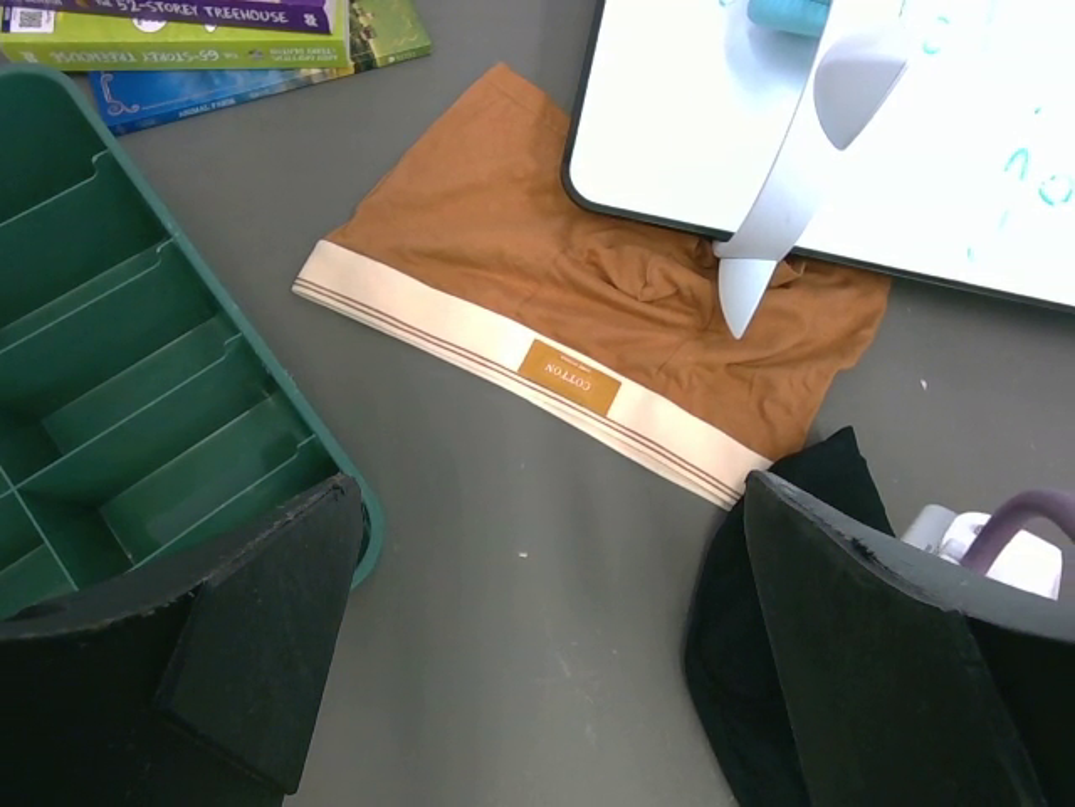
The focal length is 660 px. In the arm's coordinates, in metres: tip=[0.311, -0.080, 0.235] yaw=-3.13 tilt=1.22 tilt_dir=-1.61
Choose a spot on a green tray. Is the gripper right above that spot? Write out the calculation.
Green tray: pixel (158, 429)
Where the gripper would land: (504, 576)
Offset right in the picture ≈ -0.172 m
Offset up in the picture ≈ 0.064 m
Picture right, in the arm's axes = (cos(yaw), sin(yaw)) = (cos(-3.13), sin(-3.13)) = (-1.000, -0.012)
Picture up, in the arm's axes = (-sin(yaw), cos(yaw)) = (0.012, -1.000)
Move = offset right * picture right + offset up * picture up = -0.172 * (-1.000, -0.012) + 0.064 * (0.012, -1.000) = (0.173, -0.062) m
New position = tip + move = (0.311, -0.080) + (0.173, -0.062) = (0.484, -0.142) m
Length of the move = sqrt(0.173^2 + (-0.062)^2) = 0.184 m
Lined up (within 0.02 m)? 0.184 >= 0.02, so no
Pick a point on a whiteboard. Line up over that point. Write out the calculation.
Whiteboard: pixel (958, 189)
Where the gripper would land: (504, 576)
Offset right in the picture ≈ 0.265 m
Offset up in the picture ≈ 0.222 m
Picture right, in the arm's axes = (cos(yaw), sin(yaw)) = (cos(-3.13), sin(-3.13)) = (-1.000, -0.012)
Picture up, in the arm's axes = (-sin(yaw), cos(yaw)) = (0.012, -1.000)
Move = offset right * picture right + offset up * picture up = 0.265 * (-1.000, -0.012) + 0.222 * (0.012, -1.000) = (-0.262, -0.225) m
New position = tip + move = (0.311, -0.080) + (-0.262, -0.225) = (0.049, -0.305) m
Length of the move = sqrt((-0.262)^2 + (-0.225)^2) = 0.345 m
Lined up before moving (within 0.02 m)? 0.345 >= 0.02, so no
